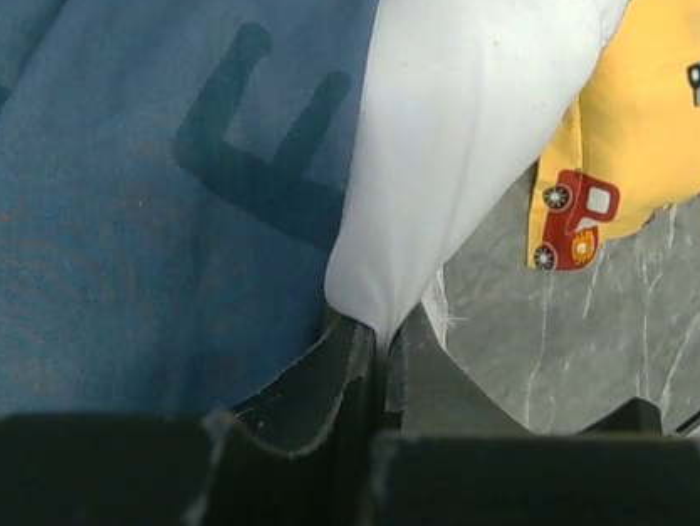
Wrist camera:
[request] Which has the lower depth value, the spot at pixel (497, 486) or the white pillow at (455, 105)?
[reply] spot at pixel (497, 486)
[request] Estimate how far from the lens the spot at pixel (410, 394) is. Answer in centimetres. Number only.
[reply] 9
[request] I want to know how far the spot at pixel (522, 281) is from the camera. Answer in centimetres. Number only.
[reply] 48
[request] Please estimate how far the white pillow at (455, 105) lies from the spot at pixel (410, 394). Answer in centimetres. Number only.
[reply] 9
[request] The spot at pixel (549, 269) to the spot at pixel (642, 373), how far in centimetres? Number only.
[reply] 14
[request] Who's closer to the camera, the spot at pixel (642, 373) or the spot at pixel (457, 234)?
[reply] spot at pixel (457, 234)
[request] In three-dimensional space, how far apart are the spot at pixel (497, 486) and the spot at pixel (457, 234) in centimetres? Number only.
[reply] 12
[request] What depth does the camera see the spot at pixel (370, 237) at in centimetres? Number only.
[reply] 14
